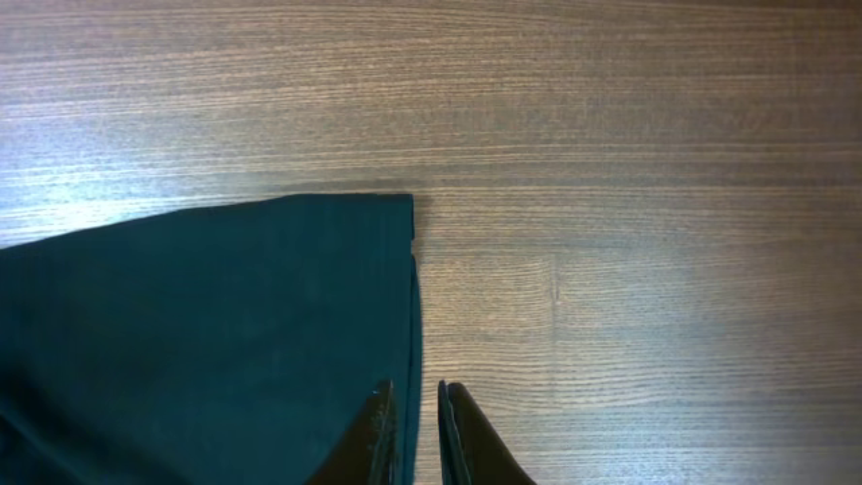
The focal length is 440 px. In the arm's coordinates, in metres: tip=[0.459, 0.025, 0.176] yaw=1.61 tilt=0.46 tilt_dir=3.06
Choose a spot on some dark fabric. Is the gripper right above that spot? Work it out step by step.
Dark fabric: at (210, 325)
Spot straight below the gripper: (411, 303)
Gap right in the picture ≈ -0.126 m
Gap up in the picture ≈ -0.014 m
Picture right, in the arm's axes = (cos(yaw), sin(yaw)) = (cos(1.61), sin(1.61)) = (-0.039, 0.999)
Picture up, in the arm's axes = (-sin(yaw), cos(yaw)) = (-0.999, -0.039)
Move = gap right × picture right + gap up × picture up = -0.126 × (-0.039, 0.999) + (-0.014) × (-0.999, -0.039) = (0.019, -0.125) m
New position = tip + move = (0.459, 0.025) + (0.019, -0.125) = (0.478, -0.100) m
Distance to move = √(0.019² + (-0.125)²) = 0.126 m
Lined up (within 0.02 m)? 0.126 ≥ 0.02, so no
